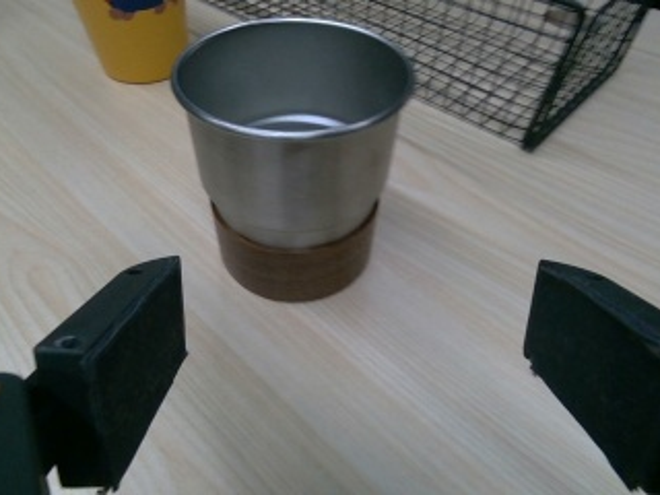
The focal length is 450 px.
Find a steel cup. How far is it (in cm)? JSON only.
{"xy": [293, 155], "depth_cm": 12.6}
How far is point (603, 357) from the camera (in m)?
0.074
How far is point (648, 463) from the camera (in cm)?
6.6
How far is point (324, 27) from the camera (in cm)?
17.0
